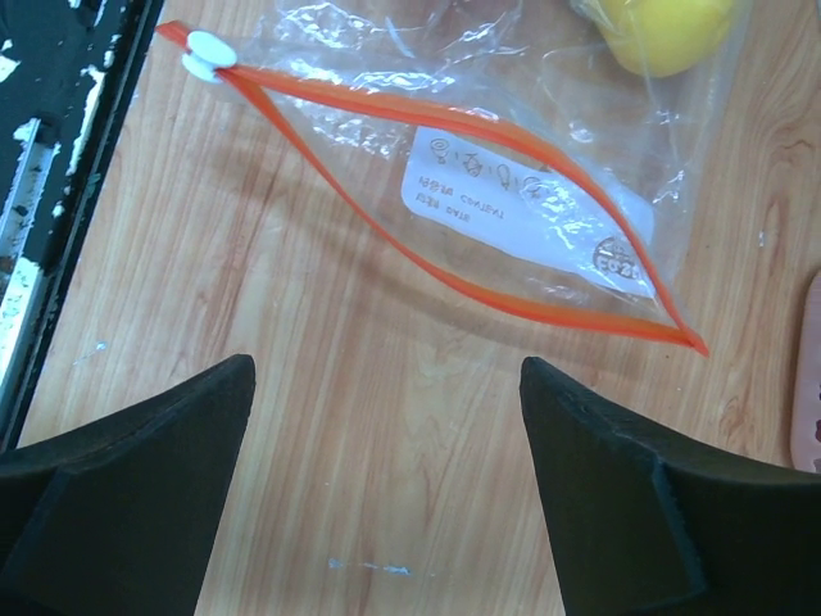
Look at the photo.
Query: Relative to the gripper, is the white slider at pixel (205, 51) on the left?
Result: Yes
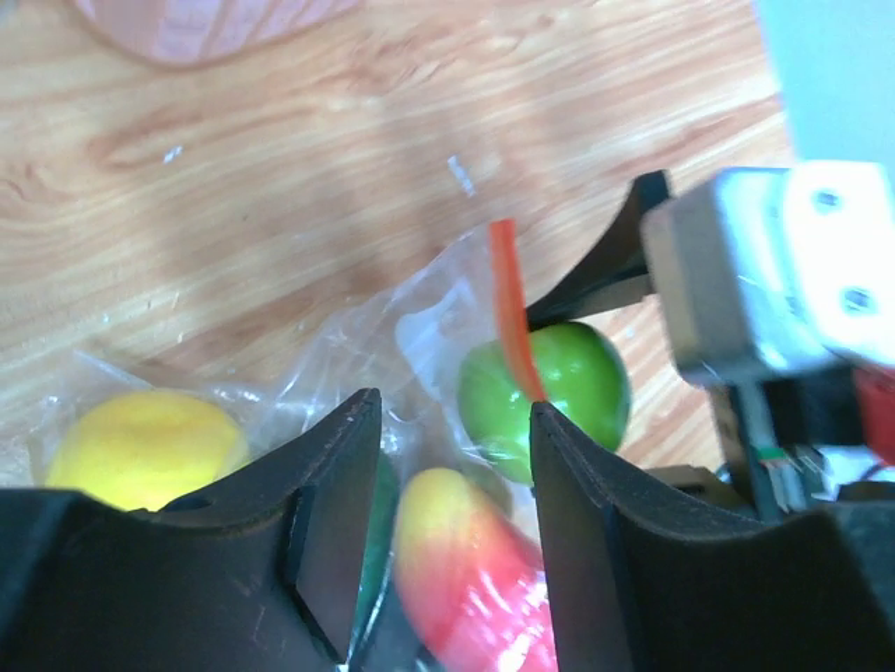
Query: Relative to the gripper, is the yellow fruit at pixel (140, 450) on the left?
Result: Yes
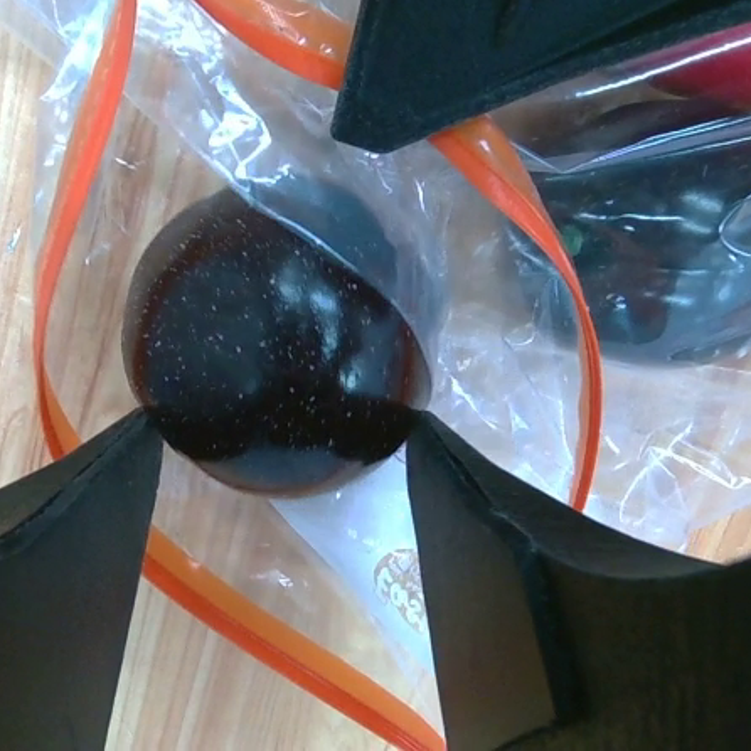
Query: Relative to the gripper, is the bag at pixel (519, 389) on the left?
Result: No
